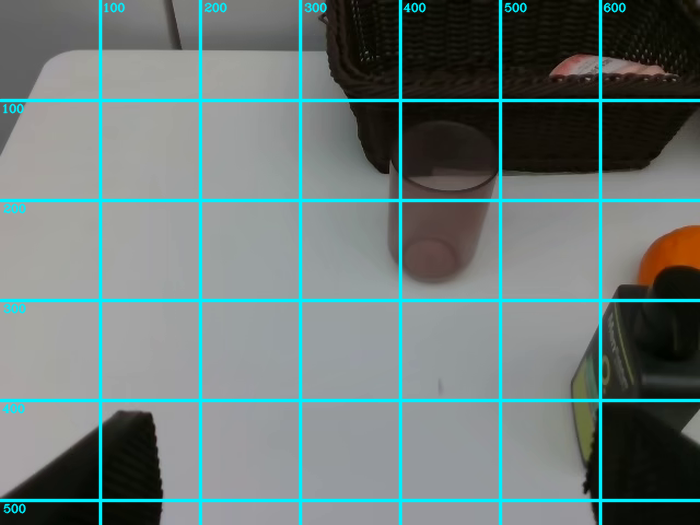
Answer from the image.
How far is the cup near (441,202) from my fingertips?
28.8 cm
